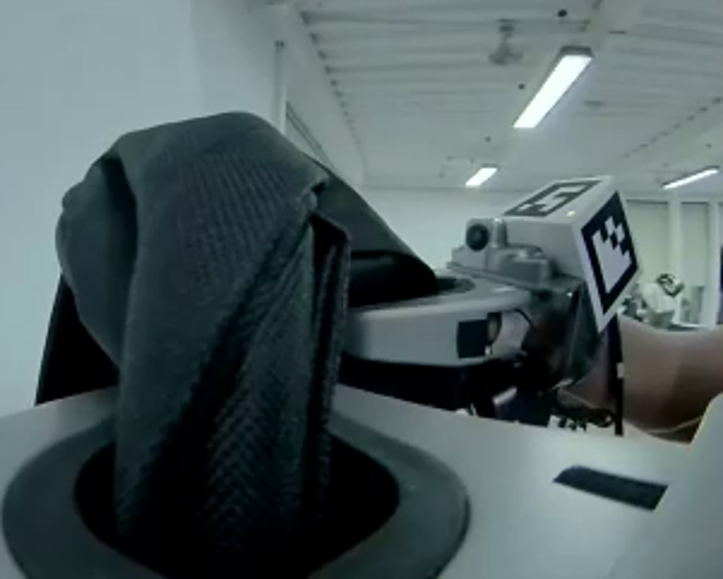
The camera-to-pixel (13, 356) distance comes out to 0.5 m.
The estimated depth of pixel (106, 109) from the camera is 0.6 m.
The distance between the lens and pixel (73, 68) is 0.5 m.
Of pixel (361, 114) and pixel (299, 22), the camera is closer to pixel (299, 22).
